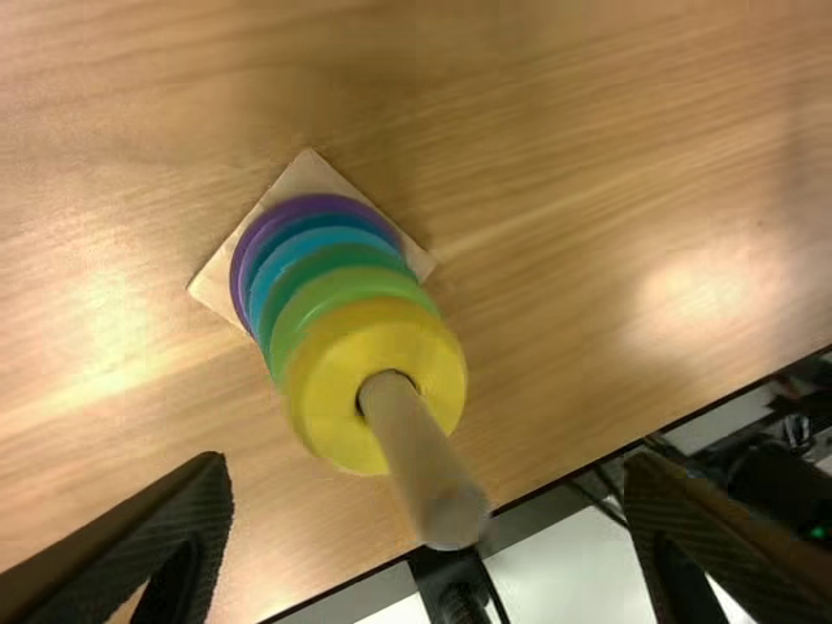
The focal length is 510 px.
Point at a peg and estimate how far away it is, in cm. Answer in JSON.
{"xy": [423, 469], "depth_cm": 9.7}
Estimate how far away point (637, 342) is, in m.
0.339
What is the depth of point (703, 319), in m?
0.353
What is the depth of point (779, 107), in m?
0.318
